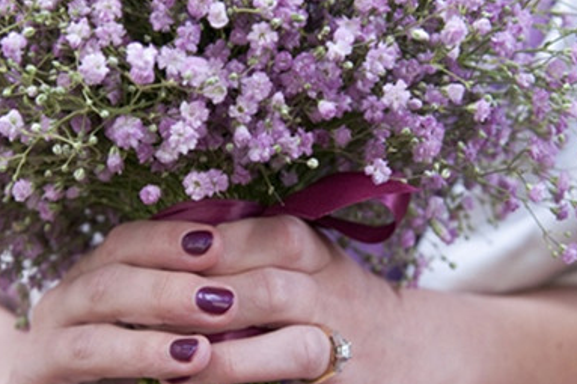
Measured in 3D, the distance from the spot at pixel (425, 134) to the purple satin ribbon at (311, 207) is 59 millimeters.
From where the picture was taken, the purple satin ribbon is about 681 millimeters away.
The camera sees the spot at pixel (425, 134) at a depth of 640 millimeters.
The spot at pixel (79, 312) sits 694 millimeters from the camera.
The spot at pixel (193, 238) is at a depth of 670 millimeters.
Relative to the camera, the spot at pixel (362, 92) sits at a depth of 641 millimeters.
